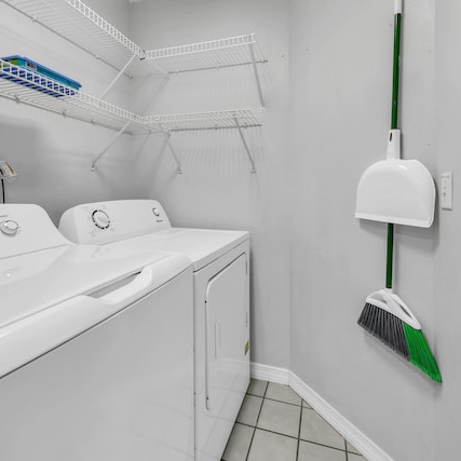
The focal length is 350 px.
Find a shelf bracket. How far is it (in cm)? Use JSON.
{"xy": [256, 75], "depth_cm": 168.5}
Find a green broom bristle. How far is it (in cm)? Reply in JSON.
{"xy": [400, 338], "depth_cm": 119.2}
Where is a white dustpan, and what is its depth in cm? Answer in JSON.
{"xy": [396, 190], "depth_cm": 117.1}
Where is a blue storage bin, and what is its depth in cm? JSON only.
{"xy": [35, 76], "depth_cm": 105.5}
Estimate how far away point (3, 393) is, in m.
0.550
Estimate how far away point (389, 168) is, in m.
1.193
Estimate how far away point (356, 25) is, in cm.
137.3
